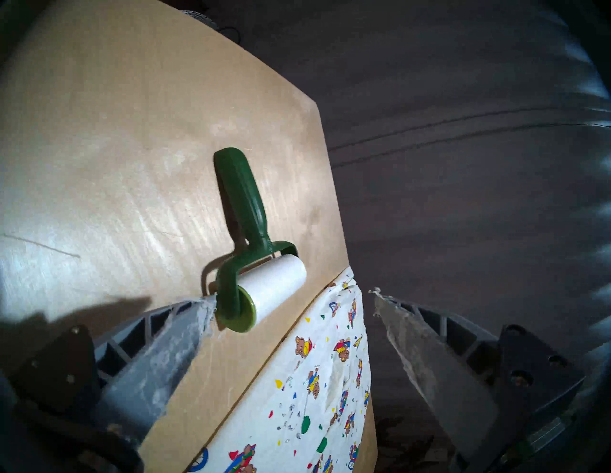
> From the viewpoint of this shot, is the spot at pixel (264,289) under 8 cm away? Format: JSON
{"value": false}
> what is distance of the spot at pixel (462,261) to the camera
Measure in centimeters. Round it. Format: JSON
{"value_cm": 105}
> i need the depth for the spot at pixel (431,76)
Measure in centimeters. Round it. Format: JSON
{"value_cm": 91}
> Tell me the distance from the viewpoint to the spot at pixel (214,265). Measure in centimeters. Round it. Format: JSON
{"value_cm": 20}
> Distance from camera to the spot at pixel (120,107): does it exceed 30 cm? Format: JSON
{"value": false}
